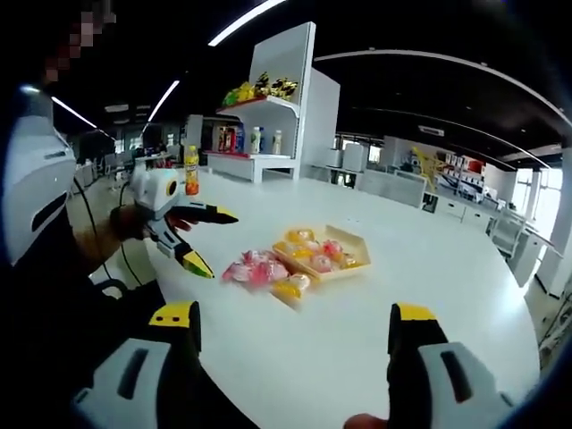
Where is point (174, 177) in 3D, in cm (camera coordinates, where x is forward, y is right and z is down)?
(24.4, -18.4, -5.8)

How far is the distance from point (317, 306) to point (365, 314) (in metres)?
0.079

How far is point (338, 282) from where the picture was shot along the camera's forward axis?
325 millimetres

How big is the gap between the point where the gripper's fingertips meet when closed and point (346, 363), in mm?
141

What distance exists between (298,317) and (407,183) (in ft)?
3.686

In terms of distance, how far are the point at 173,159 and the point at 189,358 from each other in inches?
272.36

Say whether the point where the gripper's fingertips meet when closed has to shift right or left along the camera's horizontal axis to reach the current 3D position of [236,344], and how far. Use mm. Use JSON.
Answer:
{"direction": "left", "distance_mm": 83}

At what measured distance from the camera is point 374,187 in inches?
46.22

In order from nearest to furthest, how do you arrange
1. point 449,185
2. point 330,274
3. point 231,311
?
point 231,311, point 330,274, point 449,185

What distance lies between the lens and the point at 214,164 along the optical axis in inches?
54.05

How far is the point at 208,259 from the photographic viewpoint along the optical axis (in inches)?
13.73

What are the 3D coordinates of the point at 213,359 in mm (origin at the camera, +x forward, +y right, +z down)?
(156, -95, 169)

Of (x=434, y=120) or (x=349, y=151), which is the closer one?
(x=349, y=151)

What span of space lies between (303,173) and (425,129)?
16.520 feet

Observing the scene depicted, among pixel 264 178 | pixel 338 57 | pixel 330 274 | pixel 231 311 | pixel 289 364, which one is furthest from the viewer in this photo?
pixel 338 57

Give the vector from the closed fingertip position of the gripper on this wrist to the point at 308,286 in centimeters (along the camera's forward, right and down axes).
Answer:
(18.3, 1.4, 6.8)

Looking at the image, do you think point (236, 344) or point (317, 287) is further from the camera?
point (317, 287)

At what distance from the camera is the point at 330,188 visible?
1.172 metres

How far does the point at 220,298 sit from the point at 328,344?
17.4 cm

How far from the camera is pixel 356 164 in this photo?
8.161ft

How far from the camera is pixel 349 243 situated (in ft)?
1.470

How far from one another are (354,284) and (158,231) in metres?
0.344

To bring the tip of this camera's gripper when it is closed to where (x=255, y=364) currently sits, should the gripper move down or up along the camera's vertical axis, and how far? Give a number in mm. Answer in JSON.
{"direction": "down", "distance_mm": 116}

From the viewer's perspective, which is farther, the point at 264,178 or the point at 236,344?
the point at 264,178

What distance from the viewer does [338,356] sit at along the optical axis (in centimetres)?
18.1

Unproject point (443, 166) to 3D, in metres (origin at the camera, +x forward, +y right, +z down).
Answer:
(4.968, 5.288, -1.720)

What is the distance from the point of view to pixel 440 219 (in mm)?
806
